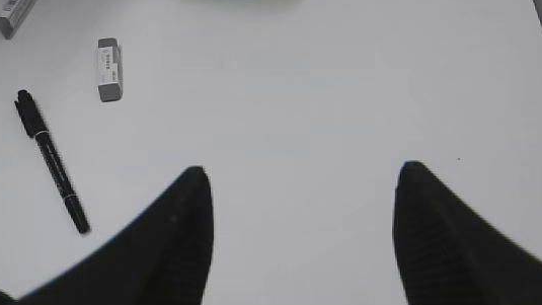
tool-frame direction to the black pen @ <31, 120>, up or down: Down.
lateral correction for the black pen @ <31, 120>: Left.
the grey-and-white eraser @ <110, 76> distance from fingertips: 0.335 meters.
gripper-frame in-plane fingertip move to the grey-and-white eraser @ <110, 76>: Left: 0.156 meters / down: 0.079 meters.
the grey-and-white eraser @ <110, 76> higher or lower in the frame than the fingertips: Higher.
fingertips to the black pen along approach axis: 0.246 meters.
